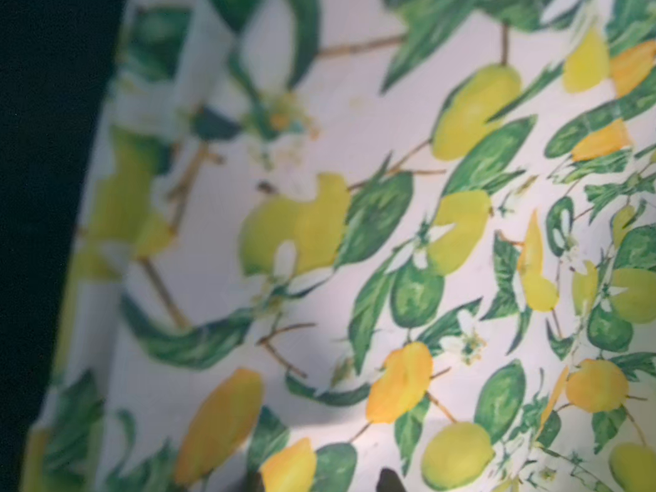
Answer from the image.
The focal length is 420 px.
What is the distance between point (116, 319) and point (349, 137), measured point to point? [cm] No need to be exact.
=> 4
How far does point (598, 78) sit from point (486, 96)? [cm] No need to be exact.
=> 4
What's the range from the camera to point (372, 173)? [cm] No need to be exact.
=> 7
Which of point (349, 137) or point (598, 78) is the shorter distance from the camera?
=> point (349, 137)
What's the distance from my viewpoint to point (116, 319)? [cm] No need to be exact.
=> 6
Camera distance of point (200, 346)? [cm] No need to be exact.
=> 7
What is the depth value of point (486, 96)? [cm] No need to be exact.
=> 8
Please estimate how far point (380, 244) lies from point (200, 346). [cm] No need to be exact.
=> 4
